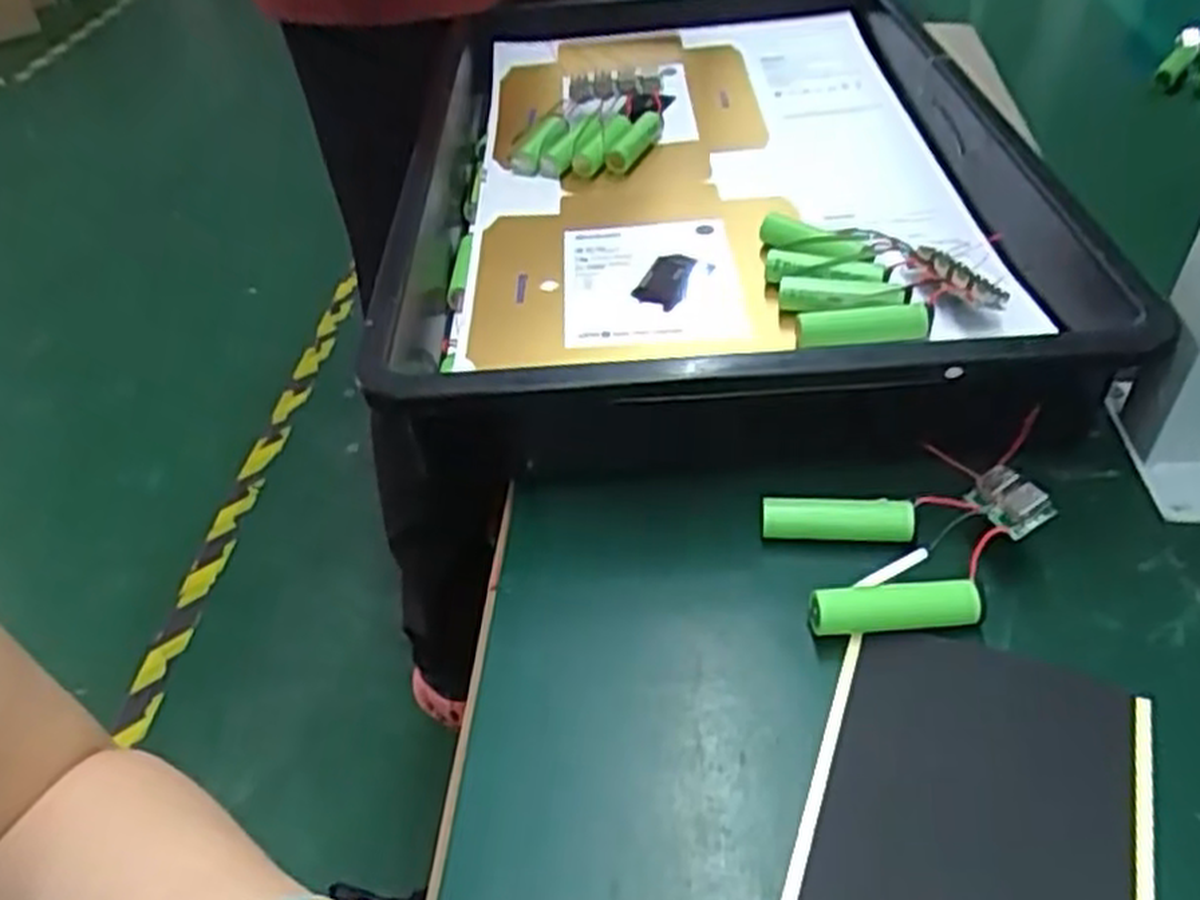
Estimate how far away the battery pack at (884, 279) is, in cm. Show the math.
Endpoints: (764, 255), (1010, 300)
Real size ≈ 13.5 cm
Apparent size = √((1010 - 764)² + (300 - 255)²) = 250 px
Focal length ≈ 930 px
Distance = focal length × real size / apparent size = 930 × 13.5 / 250 = 50.2 cm
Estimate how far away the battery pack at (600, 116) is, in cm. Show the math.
Endpoints: (512, 142), (662, 134)
Real size ≈ 11.2 cm
Apparent size = √((662 - 512)² + (142 - 134)²) = 150 px
Distance = focal length × real size / apparent size = 930 × 11.2 / 150 = 69.4 cm
